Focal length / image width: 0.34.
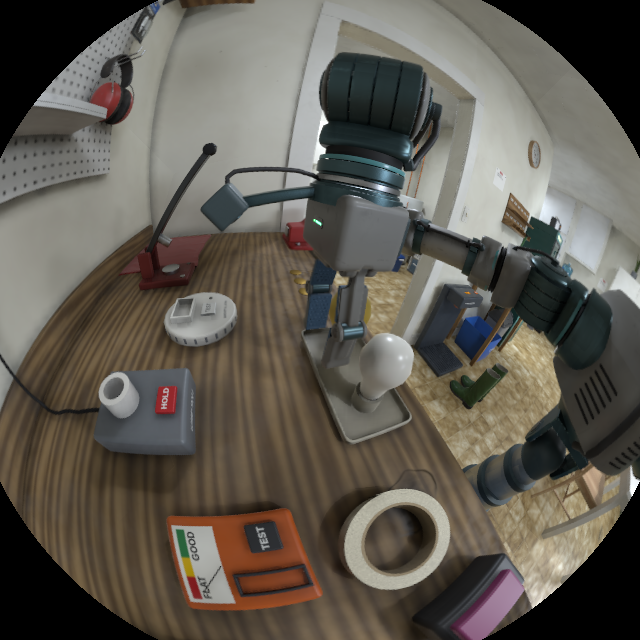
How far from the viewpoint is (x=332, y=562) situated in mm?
108

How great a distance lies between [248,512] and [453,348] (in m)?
2.25

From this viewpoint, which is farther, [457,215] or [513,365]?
[513,365]

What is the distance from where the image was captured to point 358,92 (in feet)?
0.24

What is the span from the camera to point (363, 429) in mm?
236

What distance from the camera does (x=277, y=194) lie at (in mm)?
119

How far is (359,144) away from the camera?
10.2 centimetres

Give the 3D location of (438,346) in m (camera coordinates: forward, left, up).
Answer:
(1.794, -1.102, -0.246)

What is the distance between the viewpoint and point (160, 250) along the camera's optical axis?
22.86 inches

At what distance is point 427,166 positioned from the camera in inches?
111.31

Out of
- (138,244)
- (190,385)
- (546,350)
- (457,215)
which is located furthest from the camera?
(546,350)

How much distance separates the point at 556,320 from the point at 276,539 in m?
0.44

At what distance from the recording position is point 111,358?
0.767 ft

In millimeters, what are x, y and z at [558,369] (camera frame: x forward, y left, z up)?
(185, -382, -79)

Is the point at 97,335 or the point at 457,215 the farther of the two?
the point at 457,215

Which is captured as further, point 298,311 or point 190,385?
point 298,311

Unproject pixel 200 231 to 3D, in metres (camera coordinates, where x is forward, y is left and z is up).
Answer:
(0.769, 0.508, 0.376)

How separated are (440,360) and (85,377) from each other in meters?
2.04

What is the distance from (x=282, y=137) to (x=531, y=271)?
2.983ft

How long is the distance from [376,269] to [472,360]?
7.001 feet

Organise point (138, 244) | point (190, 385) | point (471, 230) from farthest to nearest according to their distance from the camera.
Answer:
point (471, 230)
point (138, 244)
point (190, 385)

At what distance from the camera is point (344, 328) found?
0.537 ft
